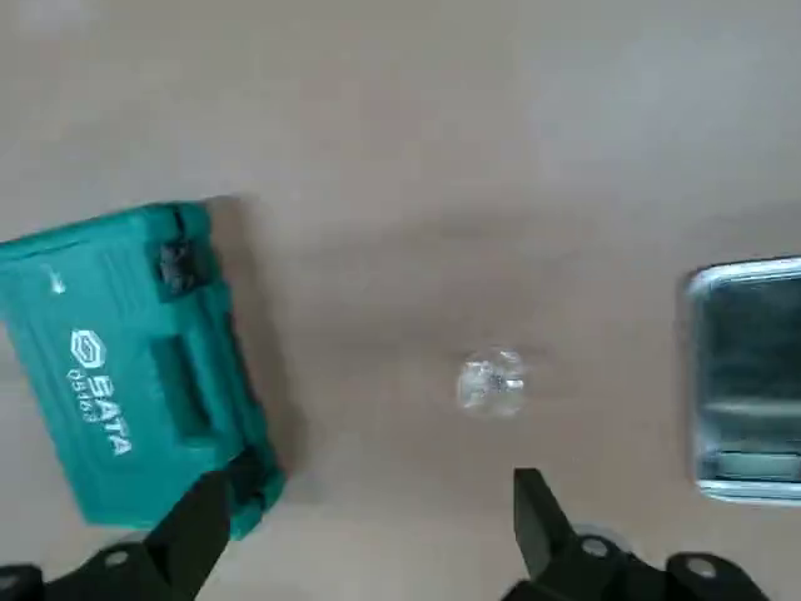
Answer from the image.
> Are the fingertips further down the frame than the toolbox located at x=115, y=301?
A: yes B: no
A
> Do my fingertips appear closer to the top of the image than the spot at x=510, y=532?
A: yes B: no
A
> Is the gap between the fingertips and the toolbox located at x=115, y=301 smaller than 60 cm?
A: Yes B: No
A
